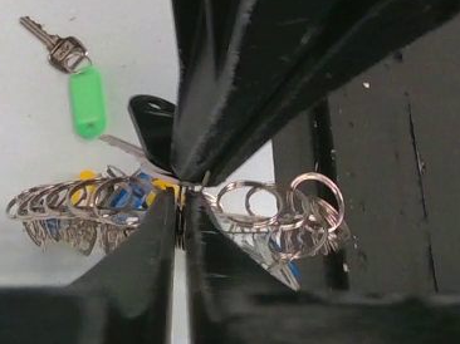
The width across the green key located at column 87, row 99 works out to 0.022 metres.
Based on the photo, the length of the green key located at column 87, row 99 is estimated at 0.048 metres.
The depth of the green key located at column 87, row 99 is 0.330 metres.
